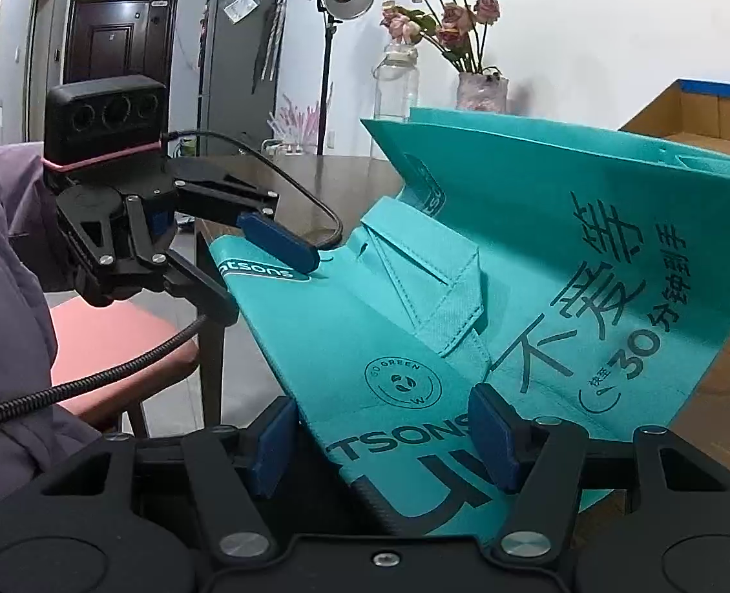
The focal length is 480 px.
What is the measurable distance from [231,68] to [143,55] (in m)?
1.417

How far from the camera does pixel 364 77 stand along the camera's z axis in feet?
6.339

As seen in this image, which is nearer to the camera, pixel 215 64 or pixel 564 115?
pixel 564 115

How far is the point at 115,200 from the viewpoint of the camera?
0.823ft

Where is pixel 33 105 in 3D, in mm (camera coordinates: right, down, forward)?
(-2837, -1596, 3122)

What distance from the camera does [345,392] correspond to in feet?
0.524

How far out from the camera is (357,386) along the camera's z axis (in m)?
0.163

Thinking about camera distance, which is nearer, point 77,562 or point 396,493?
point 77,562

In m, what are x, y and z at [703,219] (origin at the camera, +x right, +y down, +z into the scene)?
(0.094, -0.021, 0.108)

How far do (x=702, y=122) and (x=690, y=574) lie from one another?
0.918 meters

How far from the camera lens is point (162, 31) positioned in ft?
12.016

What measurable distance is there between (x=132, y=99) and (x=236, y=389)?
1.306 meters

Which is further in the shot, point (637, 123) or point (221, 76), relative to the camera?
point (221, 76)

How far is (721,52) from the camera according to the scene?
0.602 metres

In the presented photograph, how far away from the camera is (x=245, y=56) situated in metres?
3.029

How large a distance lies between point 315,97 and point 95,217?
8.074 ft

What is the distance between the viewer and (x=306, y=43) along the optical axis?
8.562 feet

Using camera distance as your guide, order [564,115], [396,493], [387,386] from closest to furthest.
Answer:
[396,493] → [387,386] → [564,115]

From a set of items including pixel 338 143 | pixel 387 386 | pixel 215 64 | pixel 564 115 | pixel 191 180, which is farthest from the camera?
pixel 215 64

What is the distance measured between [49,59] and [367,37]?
328.9 cm

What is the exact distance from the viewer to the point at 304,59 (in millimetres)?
2659

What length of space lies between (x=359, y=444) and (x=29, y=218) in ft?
1.049

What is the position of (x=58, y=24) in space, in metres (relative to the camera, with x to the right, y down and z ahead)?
(-2.883, -2.490, 3.242)
